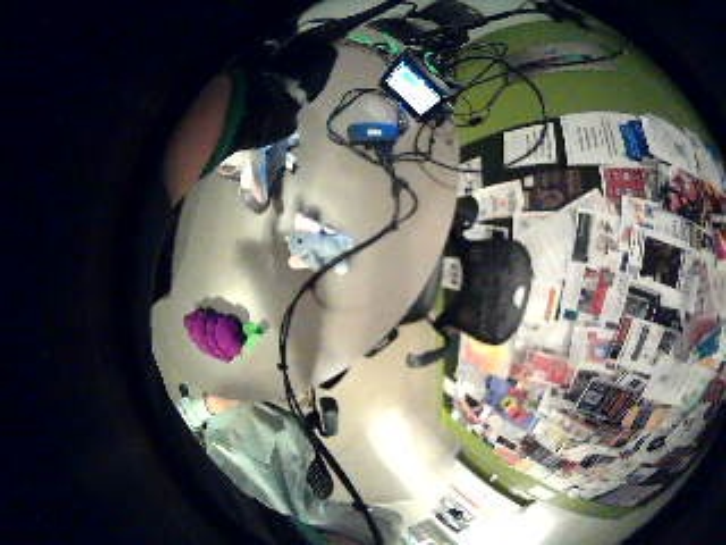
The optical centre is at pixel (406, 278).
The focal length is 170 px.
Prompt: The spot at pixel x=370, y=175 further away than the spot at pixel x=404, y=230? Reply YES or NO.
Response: NO.

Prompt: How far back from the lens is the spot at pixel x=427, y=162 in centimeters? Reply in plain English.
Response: Its depth is about 31.8 cm.

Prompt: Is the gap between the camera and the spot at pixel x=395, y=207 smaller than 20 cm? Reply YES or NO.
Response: NO.

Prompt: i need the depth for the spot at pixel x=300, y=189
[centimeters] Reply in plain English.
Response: 22.5 cm or so.

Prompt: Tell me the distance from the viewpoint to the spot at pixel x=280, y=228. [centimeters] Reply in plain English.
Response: Depth: 22.4 cm.

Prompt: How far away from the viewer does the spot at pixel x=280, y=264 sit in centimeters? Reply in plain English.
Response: Depth: 23.6 cm.

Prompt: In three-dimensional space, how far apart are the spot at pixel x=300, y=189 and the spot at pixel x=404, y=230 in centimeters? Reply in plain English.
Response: Roughly 19.9 cm in a straight line.

